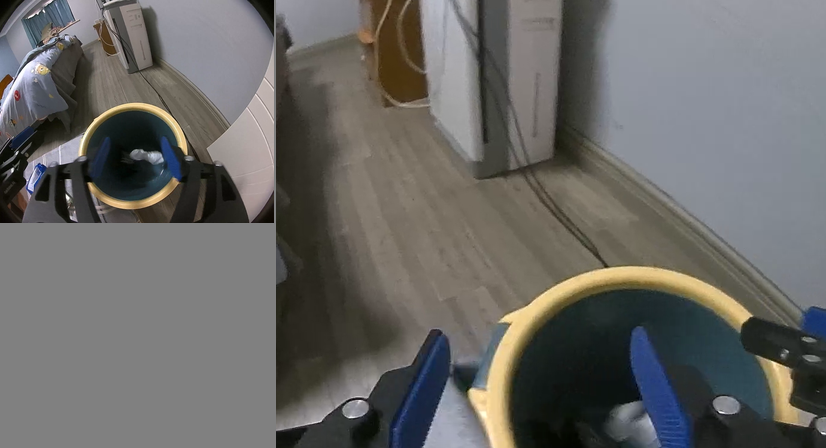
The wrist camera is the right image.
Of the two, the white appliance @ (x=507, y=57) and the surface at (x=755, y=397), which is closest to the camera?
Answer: surface at (x=755, y=397)
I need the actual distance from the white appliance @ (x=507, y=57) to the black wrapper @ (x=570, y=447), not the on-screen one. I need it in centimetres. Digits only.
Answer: 74.5
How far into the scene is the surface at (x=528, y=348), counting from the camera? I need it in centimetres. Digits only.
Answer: 29.2
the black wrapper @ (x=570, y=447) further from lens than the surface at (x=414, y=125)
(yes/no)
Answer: No
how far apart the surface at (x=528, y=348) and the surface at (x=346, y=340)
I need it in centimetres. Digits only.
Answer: 43.3
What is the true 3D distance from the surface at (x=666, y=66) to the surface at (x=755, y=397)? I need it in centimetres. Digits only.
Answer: 60.0
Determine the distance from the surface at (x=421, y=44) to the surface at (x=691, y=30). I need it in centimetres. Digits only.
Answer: 101.3
